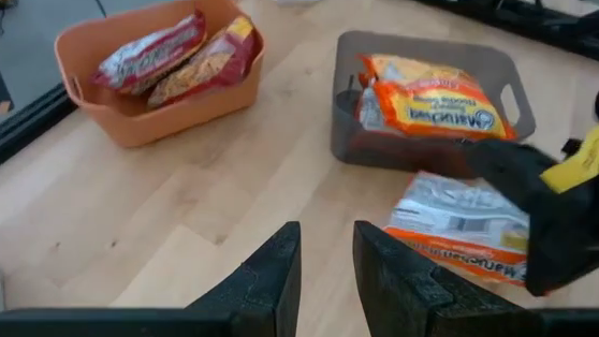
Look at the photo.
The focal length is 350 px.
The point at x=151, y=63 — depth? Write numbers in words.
thirty-six centimetres
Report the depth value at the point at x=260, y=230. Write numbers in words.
thirty-four centimetres
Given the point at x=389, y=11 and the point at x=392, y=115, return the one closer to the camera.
the point at x=392, y=115
